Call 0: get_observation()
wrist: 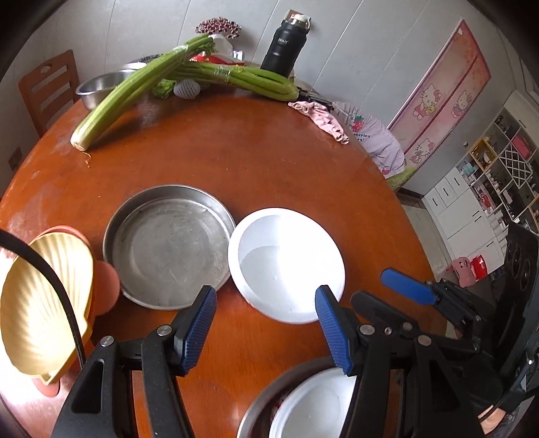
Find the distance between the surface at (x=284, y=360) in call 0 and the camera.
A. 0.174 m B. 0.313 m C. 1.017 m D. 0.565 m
A.
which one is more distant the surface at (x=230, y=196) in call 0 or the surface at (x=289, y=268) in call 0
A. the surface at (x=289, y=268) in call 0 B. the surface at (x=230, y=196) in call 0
B.
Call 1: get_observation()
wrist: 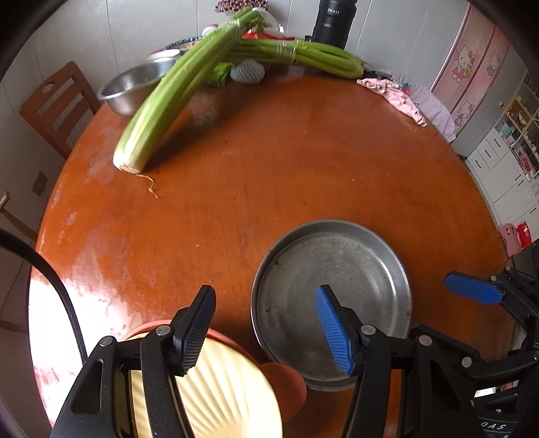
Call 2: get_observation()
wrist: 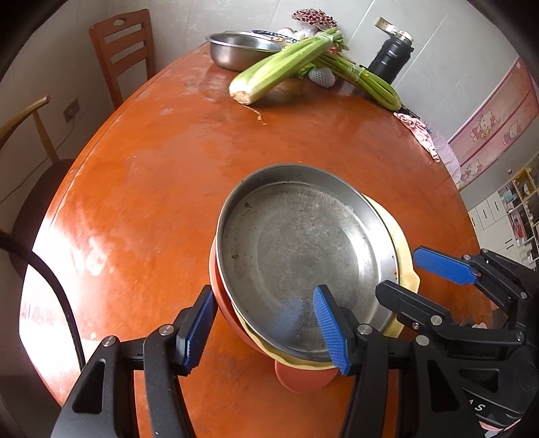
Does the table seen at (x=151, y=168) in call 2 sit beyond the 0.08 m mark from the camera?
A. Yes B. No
A.
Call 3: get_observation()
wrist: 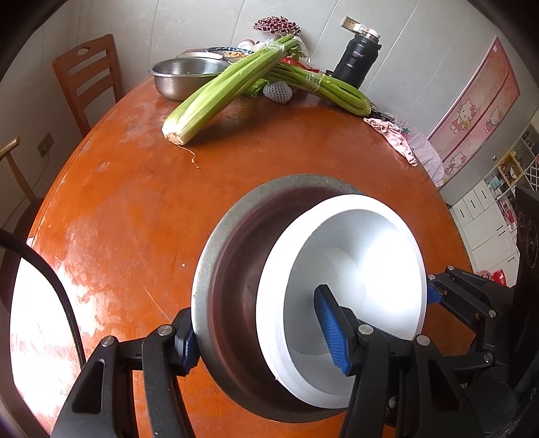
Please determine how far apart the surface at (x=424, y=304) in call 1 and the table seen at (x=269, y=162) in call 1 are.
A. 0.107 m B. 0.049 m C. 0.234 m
C.
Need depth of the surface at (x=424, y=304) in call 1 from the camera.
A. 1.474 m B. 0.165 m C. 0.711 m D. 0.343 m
B.
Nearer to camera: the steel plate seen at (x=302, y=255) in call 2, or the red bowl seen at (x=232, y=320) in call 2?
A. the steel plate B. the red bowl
B.
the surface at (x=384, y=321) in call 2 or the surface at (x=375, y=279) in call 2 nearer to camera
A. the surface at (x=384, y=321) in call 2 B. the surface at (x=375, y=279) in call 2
A.
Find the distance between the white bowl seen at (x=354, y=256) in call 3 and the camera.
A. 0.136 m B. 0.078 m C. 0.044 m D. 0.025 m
A.
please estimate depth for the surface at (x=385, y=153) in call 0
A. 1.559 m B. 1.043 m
B.
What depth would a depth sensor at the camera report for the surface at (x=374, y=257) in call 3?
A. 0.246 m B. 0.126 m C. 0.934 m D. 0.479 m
B.
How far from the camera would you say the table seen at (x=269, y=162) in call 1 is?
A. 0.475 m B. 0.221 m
B.
